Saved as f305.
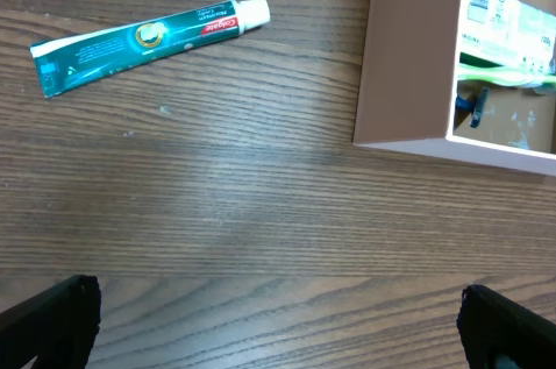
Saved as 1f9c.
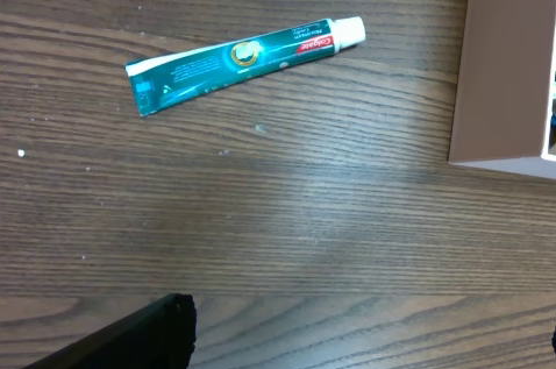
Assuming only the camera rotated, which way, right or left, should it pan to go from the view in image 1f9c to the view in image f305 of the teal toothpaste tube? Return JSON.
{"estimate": "right"}

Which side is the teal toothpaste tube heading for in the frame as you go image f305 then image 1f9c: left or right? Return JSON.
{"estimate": "right"}

